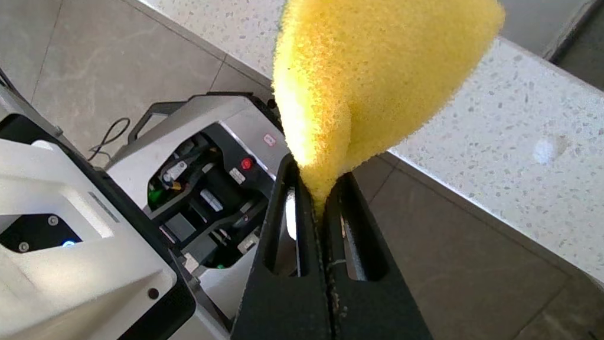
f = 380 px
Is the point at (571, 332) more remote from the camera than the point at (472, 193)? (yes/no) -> Yes.
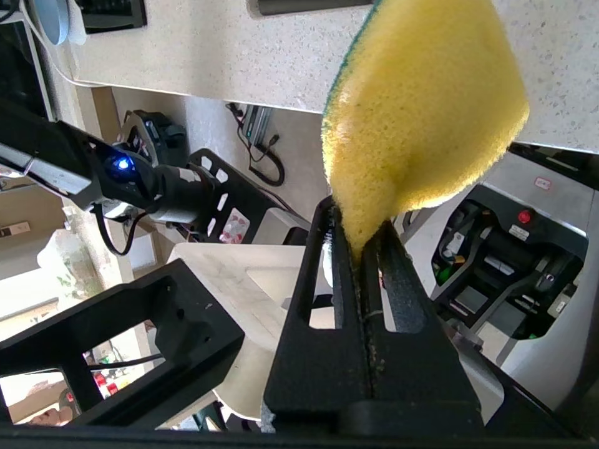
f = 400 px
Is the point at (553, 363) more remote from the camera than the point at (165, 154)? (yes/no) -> No.
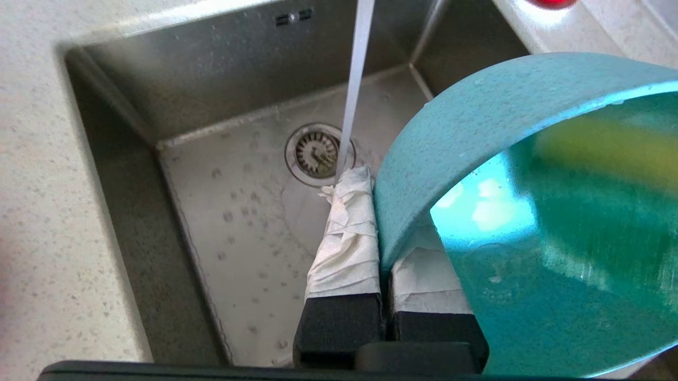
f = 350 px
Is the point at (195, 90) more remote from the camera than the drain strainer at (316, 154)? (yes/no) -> No.
